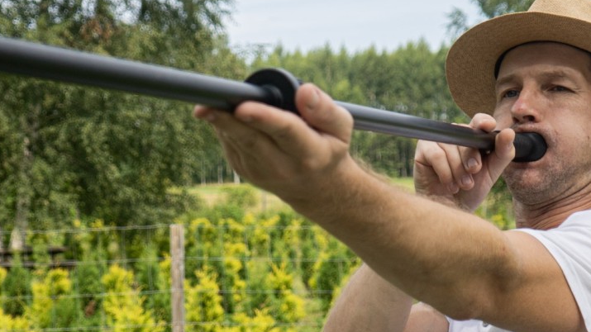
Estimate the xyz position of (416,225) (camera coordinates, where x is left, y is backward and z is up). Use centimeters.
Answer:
(-13, -99, -6)

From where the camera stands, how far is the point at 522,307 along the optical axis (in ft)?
3.76

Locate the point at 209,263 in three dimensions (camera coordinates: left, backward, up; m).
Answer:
(0.92, -9.69, -1.04)

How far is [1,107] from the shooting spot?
1435cm

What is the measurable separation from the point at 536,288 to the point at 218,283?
898 cm

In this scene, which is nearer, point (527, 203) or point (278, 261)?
point (527, 203)

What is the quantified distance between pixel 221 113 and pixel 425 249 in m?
0.30

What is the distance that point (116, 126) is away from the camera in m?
15.0

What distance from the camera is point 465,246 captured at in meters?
1.04

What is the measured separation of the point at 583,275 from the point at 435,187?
11.3 inches

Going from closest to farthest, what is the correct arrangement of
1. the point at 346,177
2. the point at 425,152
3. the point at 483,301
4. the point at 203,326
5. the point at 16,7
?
the point at 346,177 < the point at 483,301 < the point at 425,152 < the point at 203,326 < the point at 16,7

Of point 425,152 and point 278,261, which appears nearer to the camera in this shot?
point 425,152

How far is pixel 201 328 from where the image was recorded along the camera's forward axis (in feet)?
25.8

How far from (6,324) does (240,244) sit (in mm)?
5078

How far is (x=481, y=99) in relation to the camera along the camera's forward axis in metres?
2.15

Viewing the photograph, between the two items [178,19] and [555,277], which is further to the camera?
[178,19]

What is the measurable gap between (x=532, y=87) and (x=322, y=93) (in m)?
0.94

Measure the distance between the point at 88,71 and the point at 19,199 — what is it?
1441cm

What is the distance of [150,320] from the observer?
265 inches

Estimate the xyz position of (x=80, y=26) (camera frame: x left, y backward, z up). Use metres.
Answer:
(3.72, -15.64, 2.41)

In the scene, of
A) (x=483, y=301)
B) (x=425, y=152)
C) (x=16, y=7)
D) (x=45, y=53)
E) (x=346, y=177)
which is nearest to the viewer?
(x=45, y=53)

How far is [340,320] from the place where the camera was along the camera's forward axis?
1.67 metres

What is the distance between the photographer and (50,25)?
1548 centimetres
